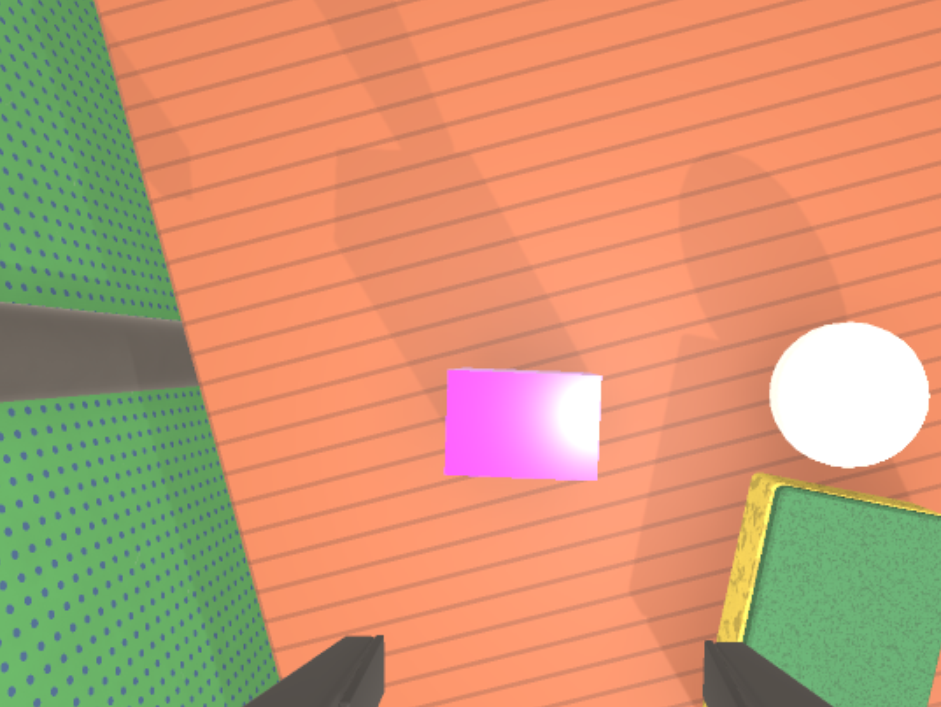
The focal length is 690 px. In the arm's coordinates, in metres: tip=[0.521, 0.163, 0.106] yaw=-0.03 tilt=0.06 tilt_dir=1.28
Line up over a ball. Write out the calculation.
Ball: at (849, 395)
Where the gripper would land: (540, 562)
Error right in the picture ≈ 0.081 m
Error up in the picture ≈ 0.058 m
Picture right, in the arm's axes = (cos(yaw), sin(yaw)) = (cos(-0.03), sin(-0.03)) = (1.000, -0.030)
Picture up, in the arm's axes = (-sin(yaw), cos(yaw)) = (0.030, 1.000)
Move = error right × picture right + error up × picture up = 0.081 × (1.000, -0.030) + 0.058 × (0.030, 1.000) = (0.083, 0.056) m
New position = tip + move = (0.521, 0.163) + (0.083, 0.056) = (0.604, 0.219) m
Distance to move = √(0.083² + 0.056²) = 0.100 m
Lined up before the move (within 0.02 m)? 0.100 ≥ 0.02, so no
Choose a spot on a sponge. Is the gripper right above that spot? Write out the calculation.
Sponge: at (845, 599)
Where the gripper would land: (540, 562)
Error right in the picture ≈ 0.088 m
Error up in the picture ≈ -0.001 m
Picture right, in the arm's axes = (cos(yaw), sin(yaw)) = (cos(-0.03), sin(-0.03)) = (1.000, -0.030)
Picture up, in the arm's axes = (-sin(yaw), cos(yaw)) = (0.030, 1.000)
Move = error right × picture right + error up × picture up = 0.088 × (1.000, -0.030) + (-0.001) × (0.030, 1.000) = (0.088, -0.004) m
New position = tip + move = (0.521, 0.163) + (0.088, -0.004) = (0.609, 0.159) m
Distance to move = √(0.088² + (-0.004)²) = 0.088 m
Lined up (within 0.02 m)? 0.088 ≥ 0.02, so no
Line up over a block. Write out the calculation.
Block: at (523, 423)
Where the gripper would land: (540, 562)
Error right in the picture ≈ -0.005 m
Error up in the picture ≈ 0.050 m
Picture right, in the arm's axes = (cos(yaw), sin(yaw)) = (cos(-0.03), sin(-0.03)) = (1.000, -0.030)
Picture up, in the arm's axes = (-sin(yaw), cos(yaw)) = (0.030, 1.000)
Move = error right × picture right + error up × picture up = -0.005 × (1.000, -0.030) + 0.050 × (0.030, 1.000) = (-0.004, 0.050) m
New position = tip + move = (0.521, 0.163) + (-0.004, 0.050) = (0.517, 0.213) m
Distance to move = √((-0.004)² + 0.050²) = 0.050 m
Lined up before the move (within 0.02 m)? 0.050 ≥ 0.02, so no
